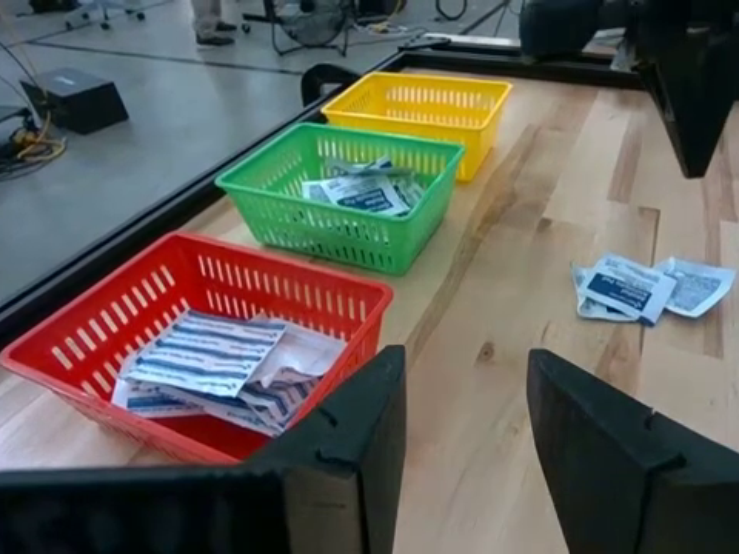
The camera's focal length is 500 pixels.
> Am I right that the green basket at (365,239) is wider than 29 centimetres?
No.
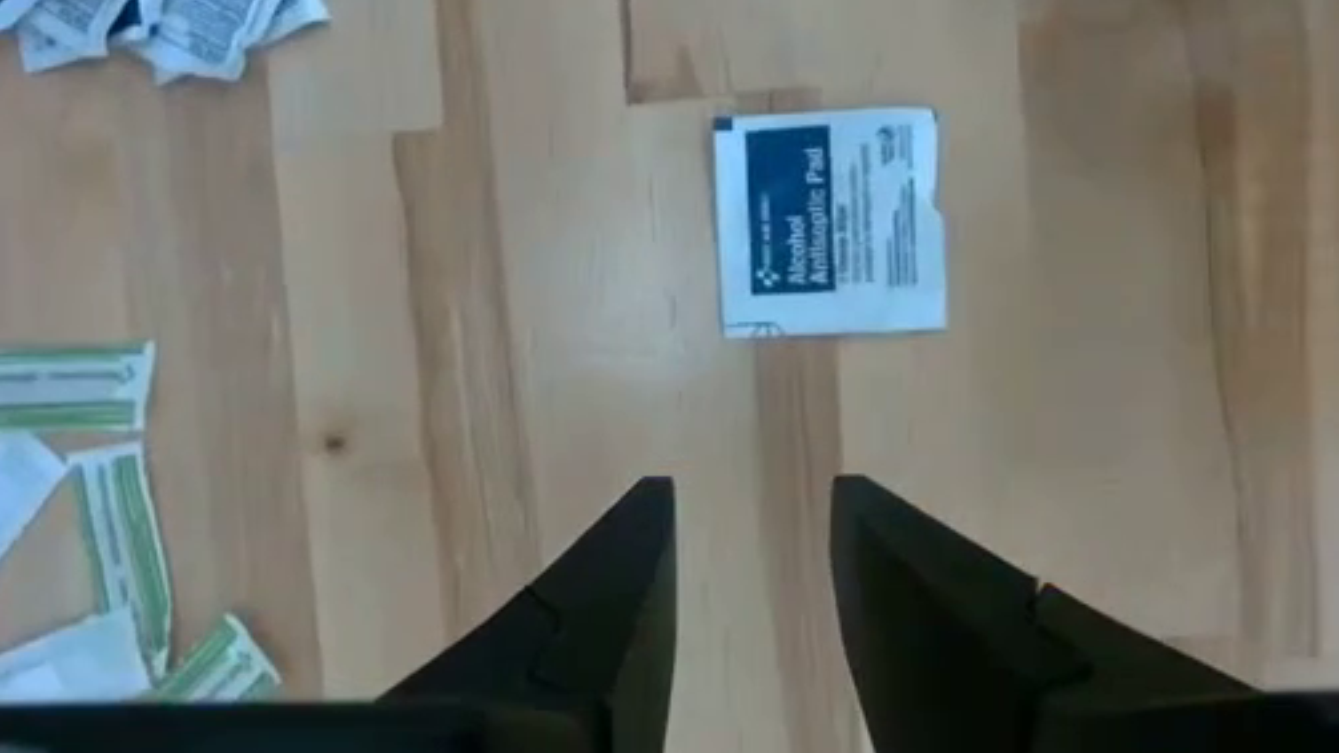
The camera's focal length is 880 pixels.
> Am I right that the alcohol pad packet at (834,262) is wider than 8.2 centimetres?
No.
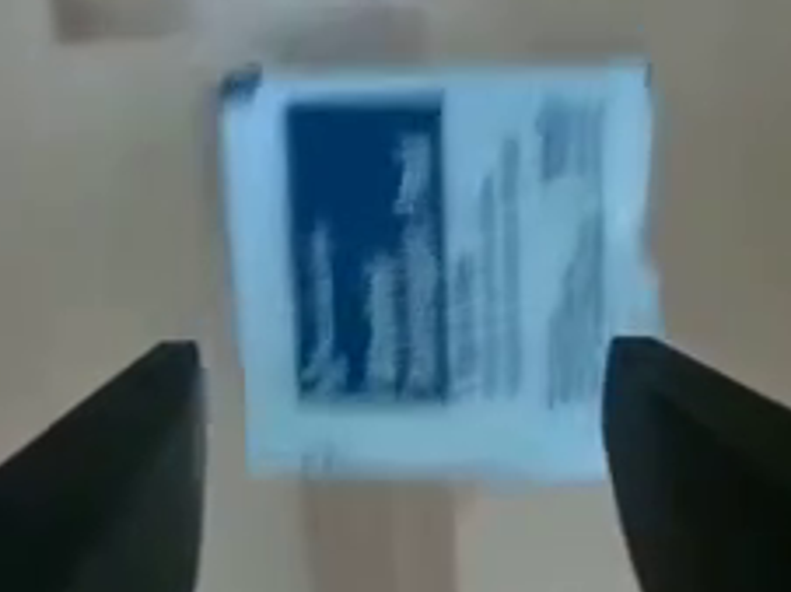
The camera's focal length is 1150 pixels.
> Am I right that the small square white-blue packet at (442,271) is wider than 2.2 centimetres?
Yes.
